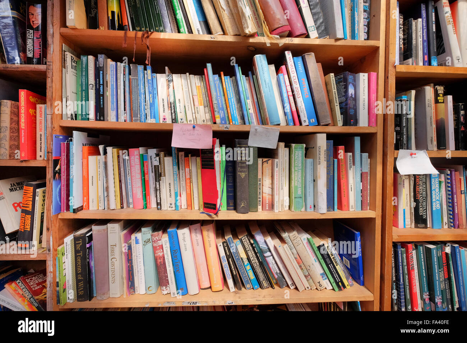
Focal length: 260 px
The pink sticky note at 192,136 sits 31 inches from the camera.
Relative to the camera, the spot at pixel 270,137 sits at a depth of 31 inches.
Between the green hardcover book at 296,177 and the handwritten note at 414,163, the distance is 14 inches.
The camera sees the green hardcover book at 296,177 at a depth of 33 inches.
